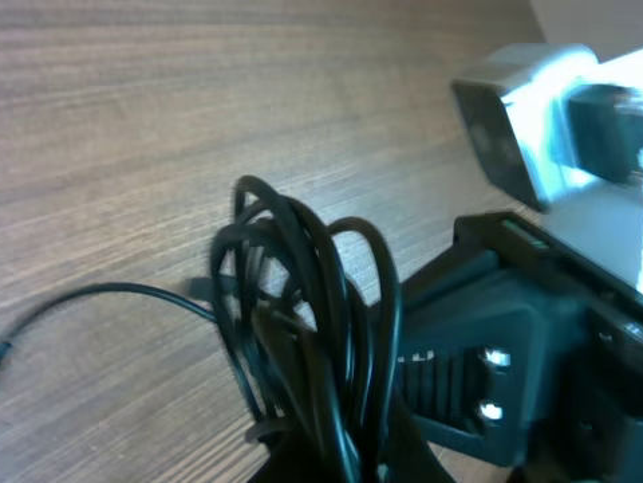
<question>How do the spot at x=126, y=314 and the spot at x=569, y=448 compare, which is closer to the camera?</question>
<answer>spot at x=569, y=448</answer>
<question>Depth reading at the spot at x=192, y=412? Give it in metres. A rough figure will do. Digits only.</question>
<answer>0.28</answer>
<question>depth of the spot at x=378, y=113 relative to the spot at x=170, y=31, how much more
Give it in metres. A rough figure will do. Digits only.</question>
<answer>0.11</answer>
